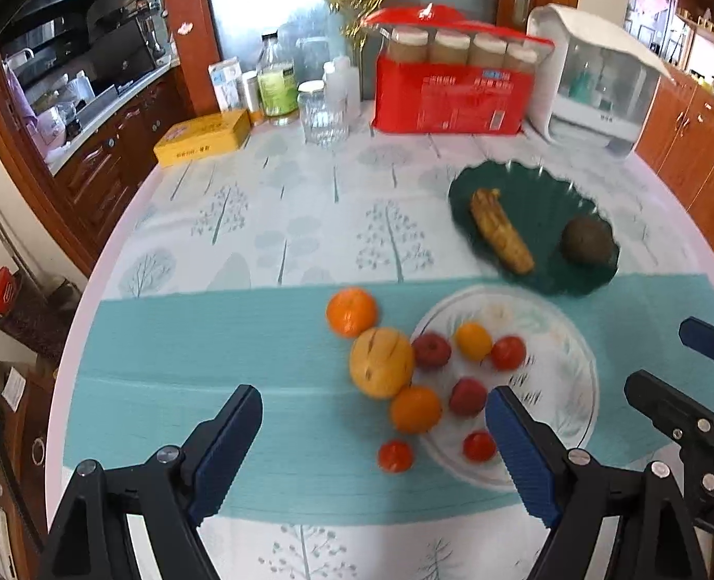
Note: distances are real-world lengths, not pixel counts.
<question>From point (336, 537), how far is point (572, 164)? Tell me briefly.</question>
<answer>66.0 centimetres or so.</answer>
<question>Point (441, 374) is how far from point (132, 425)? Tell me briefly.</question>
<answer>About 30.9 centimetres.</answer>
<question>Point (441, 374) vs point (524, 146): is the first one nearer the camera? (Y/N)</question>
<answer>Y</answer>
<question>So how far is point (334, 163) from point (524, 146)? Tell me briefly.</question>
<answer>roughly 35.5 centimetres</answer>
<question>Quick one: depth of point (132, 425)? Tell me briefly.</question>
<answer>Somewhere near 24.3 centimetres.</answer>
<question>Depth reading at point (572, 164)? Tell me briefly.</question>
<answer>46.6 centimetres or so.</answer>
